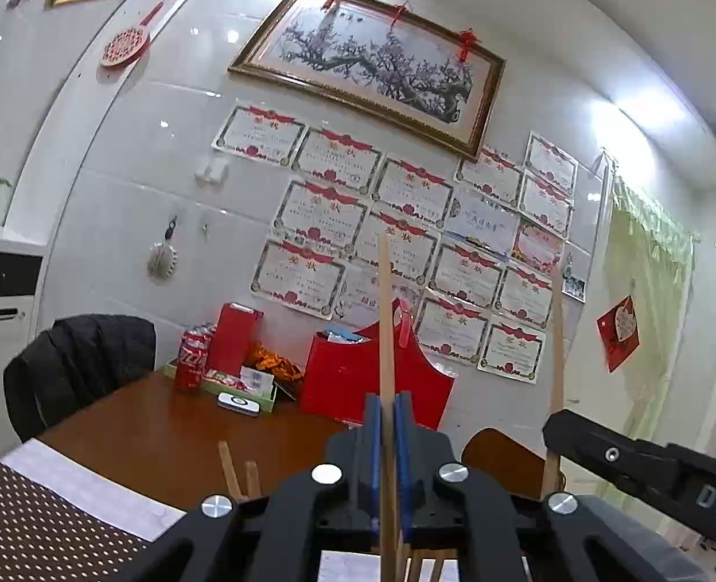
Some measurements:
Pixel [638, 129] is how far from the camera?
Estimated at 1.39 metres.
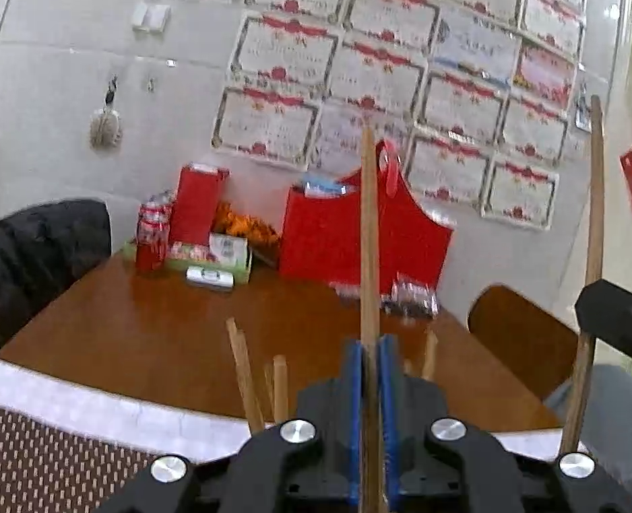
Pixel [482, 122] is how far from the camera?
Estimated at 1.12 metres.
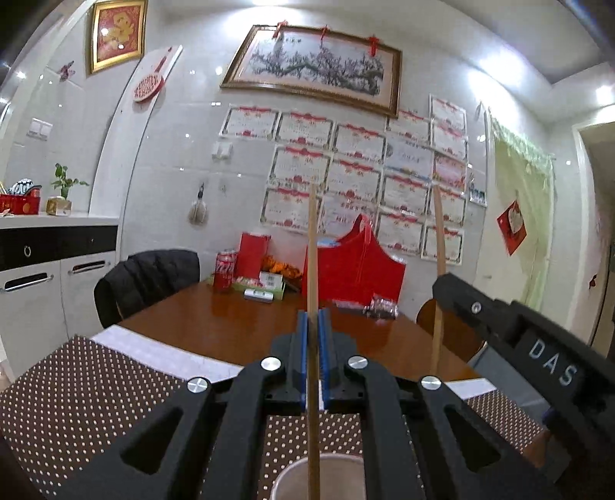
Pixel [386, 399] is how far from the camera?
Estimated at 0.06 metres.
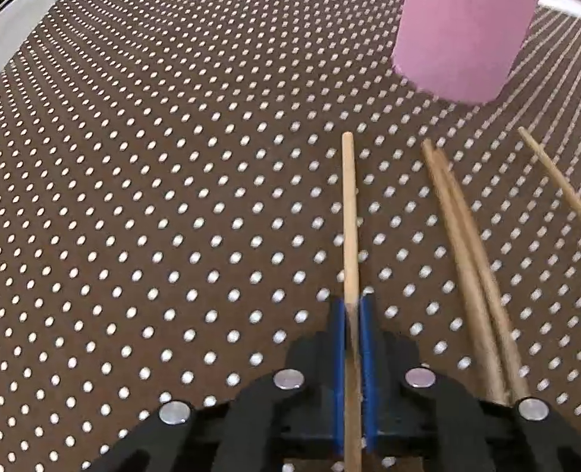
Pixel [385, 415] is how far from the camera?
Estimated at 0.07 metres.
